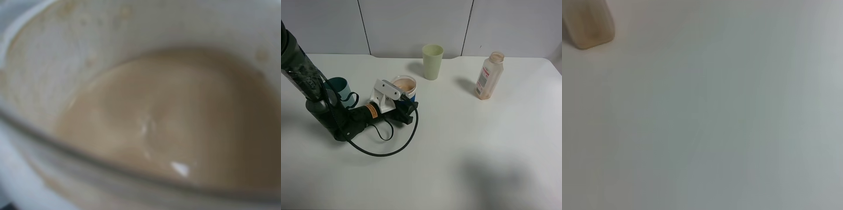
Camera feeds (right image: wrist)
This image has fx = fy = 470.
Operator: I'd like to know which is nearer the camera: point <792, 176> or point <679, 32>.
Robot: point <792, 176>
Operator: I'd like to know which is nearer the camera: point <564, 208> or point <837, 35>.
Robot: point <564, 208>
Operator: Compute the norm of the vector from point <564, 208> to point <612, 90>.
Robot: 12 cm
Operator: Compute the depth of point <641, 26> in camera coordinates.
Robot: 48 cm
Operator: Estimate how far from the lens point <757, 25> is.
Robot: 48 cm
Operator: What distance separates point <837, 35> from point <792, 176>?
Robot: 17 cm
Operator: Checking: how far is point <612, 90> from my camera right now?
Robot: 43 cm
